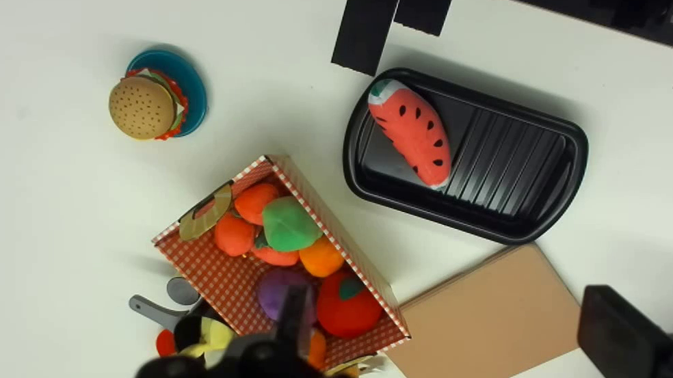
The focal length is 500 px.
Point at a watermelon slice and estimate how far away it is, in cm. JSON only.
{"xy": [403, 113], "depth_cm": 49.3}
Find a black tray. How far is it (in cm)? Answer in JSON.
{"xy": [518, 149], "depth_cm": 55.0}
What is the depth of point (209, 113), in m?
0.585
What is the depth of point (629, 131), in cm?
53.2
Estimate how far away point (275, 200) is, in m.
0.556
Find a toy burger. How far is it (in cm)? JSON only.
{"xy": [156, 104], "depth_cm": 52.9}
